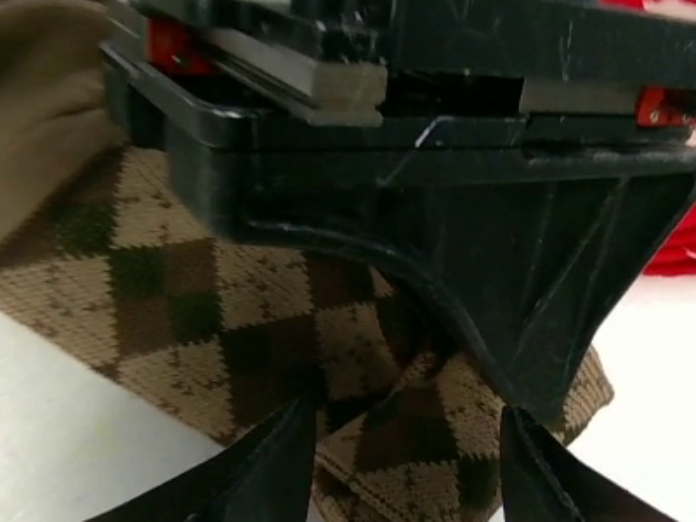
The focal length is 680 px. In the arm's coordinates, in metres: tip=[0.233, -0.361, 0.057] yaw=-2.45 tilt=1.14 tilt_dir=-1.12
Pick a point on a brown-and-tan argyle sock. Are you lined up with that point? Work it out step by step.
Brown-and-tan argyle sock: at (13, 177)
Spot straight below the gripper: (386, 420)
Gap right in the image: about -0.083 m
Gap up in the image: about 0.049 m
Image right, in the arm's axes = (cos(yaw), sin(yaw)) = (cos(-2.45), sin(-2.45)) = (-0.770, -0.638)
Image up, in the arm's axes = (-sin(yaw), cos(yaw)) = (0.638, -0.770)
Move = gap right * image right + gap up * image up = -0.083 * (-0.770, -0.638) + 0.049 * (0.638, -0.770) = (0.095, 0.015) m
Target = tip + move = (0.233, -0.361) + (0.095, 0.015) = (0.328, -0.346) m
Distance to move = sqrt(0.095^2 + 0.015^2) = 0.096 m
Lined up (within 0.02 m)? 0.096 >= 0.02, so no
